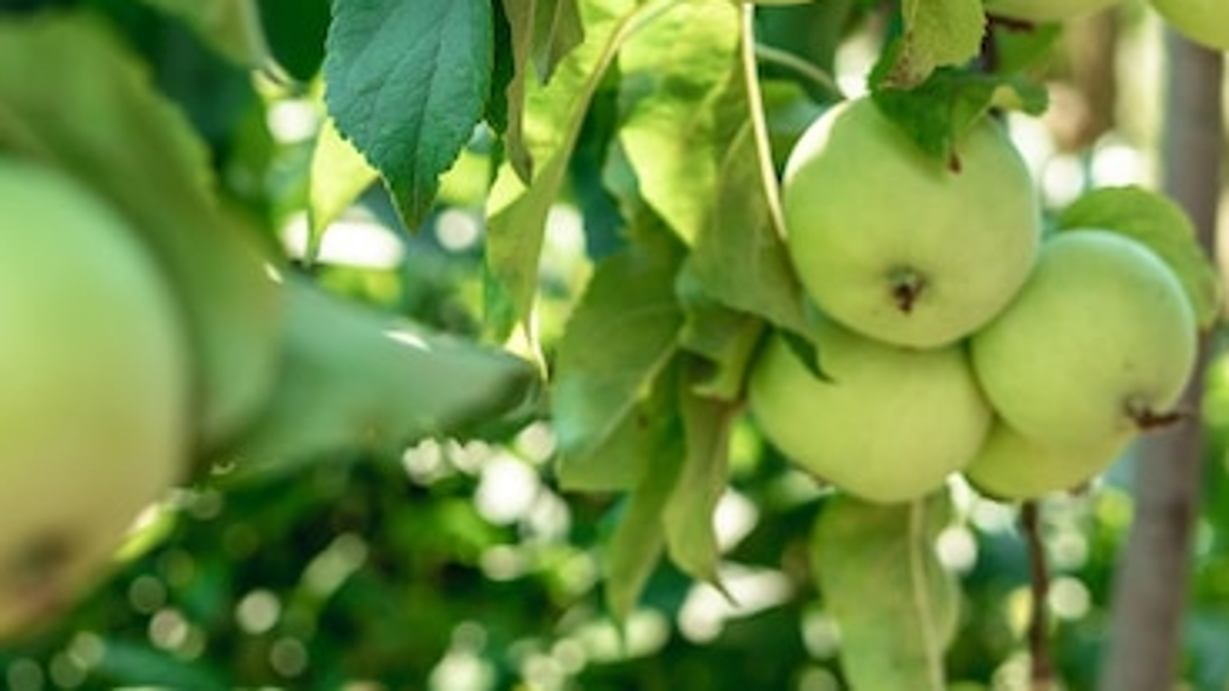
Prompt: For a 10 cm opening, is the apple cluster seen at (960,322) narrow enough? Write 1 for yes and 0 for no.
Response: 1

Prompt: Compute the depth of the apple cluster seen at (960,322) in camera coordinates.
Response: about 33.3 in

